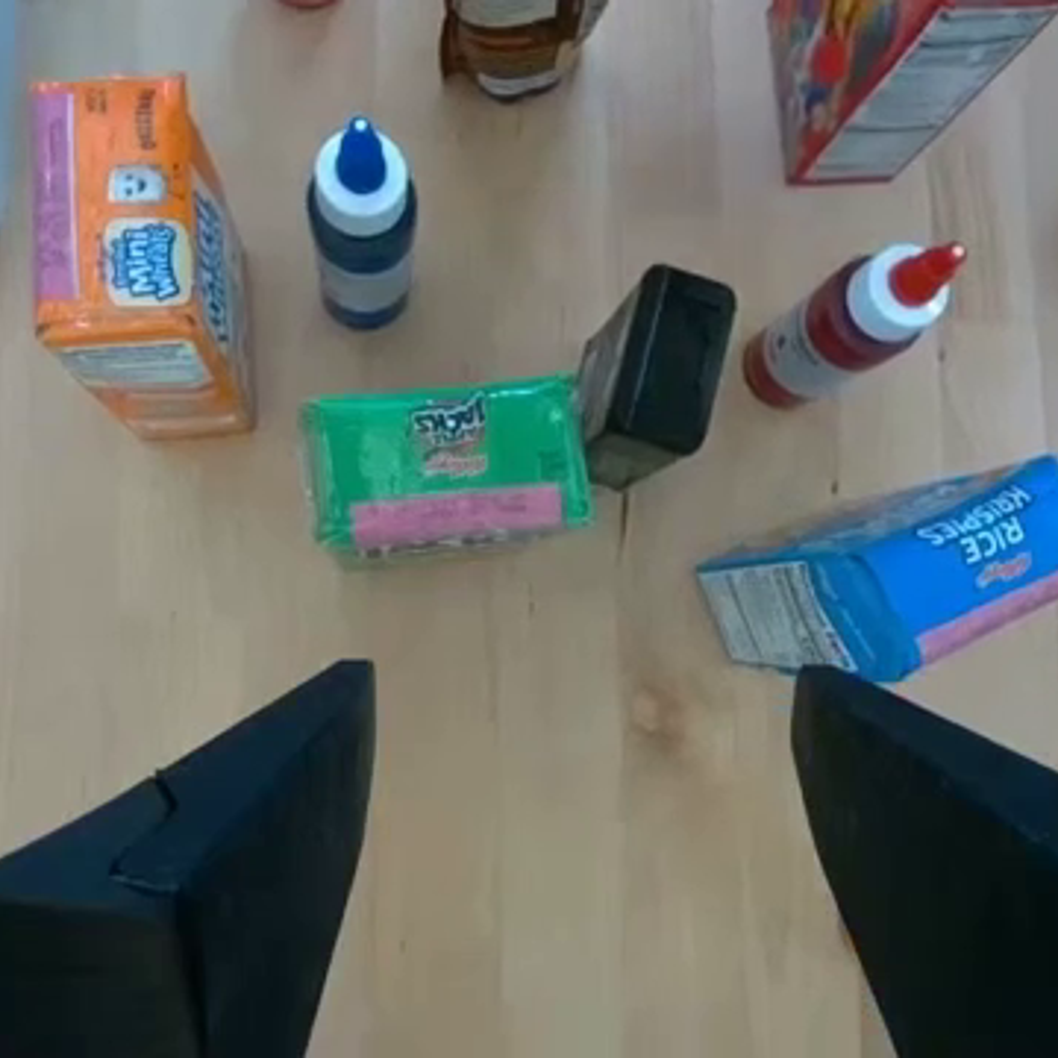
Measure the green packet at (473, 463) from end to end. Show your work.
Actual size: about 7.0 cm
Edge pixels: (310, 482), (582, 451)
Size in the image = sqrt((582 - 310)^2 + (482 - 451)^2) = 274 px
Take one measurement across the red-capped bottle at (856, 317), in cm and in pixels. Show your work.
Actual size: about 3.2 cm
Edge pixels: (832, 276), (881, 360)
Size in the image = sqrt((881 - 832)^2 + (360 - 276)^2) = 97 px
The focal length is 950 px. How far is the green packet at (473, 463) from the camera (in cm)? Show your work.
Depth = focal length * actual size / size in the image = 950 * 7.0 / 274 = 24.3 cm
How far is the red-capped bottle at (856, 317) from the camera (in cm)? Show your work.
Depth = focal length * actual size / size in the image = 950 * 3.2 / 97 = 31.3 cm
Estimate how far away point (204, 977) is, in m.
0.061
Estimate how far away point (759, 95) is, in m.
0.400
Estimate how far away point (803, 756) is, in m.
0.104
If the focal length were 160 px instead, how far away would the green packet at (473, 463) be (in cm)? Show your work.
Depth = focal length * actual size / size in the image = 160 * 7.0 / 274 = 4.1 cm
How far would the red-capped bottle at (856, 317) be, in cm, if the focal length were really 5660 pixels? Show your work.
Depth = focal length * actual size / size in the image = 5660 * 3.2 / 97 = 186.7 cm
